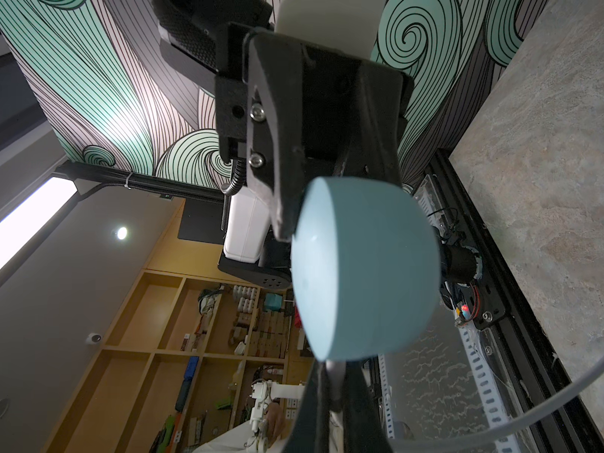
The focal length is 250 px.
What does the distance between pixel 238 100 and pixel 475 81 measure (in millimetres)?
585

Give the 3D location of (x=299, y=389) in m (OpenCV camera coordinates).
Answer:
(-0.002, 0.583, 0.987)

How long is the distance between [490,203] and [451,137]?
236 mm

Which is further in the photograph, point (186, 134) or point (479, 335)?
point (186, 134)

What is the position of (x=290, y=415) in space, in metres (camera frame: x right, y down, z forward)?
(-0.035, 0.648, 0.950)

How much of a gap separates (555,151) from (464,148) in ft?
0.718

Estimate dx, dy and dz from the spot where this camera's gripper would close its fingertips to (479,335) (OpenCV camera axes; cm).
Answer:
(28.8, 12.2, 30.3)

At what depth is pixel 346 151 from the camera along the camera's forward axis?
13.1cm

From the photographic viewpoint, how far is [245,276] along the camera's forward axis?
1.405 ft

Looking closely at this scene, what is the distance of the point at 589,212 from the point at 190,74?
1.461 feet

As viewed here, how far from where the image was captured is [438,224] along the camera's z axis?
0.559 metres

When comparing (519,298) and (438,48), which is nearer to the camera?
(519,298)

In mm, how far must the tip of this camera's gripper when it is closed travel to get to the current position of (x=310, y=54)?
124

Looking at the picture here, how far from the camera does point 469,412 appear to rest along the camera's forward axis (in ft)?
1.303

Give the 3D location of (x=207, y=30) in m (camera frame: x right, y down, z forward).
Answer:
(-0.059, -0.117, 0.170)

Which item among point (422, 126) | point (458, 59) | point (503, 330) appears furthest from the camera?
point (422, 126)

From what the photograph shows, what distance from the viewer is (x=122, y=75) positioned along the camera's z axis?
525mm

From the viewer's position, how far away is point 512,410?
1.062 ft

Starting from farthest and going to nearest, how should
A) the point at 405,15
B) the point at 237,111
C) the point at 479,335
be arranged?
the point at 405,15 → the point at 479,335 → the point at 237,111

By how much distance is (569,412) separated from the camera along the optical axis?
26.2 centimetres

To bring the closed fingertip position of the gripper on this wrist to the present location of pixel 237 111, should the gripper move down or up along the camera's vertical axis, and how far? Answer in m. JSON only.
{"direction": "up", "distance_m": 0.107}

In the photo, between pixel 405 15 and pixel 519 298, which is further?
pixel 405 15

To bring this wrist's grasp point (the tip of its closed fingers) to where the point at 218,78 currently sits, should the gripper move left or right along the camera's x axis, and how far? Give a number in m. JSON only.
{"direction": "left", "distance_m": 0.051}

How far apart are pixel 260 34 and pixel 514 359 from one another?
0.473 meters

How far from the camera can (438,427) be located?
46.3 cm

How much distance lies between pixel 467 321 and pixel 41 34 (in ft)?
2.856

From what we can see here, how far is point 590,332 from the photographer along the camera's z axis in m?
0.253
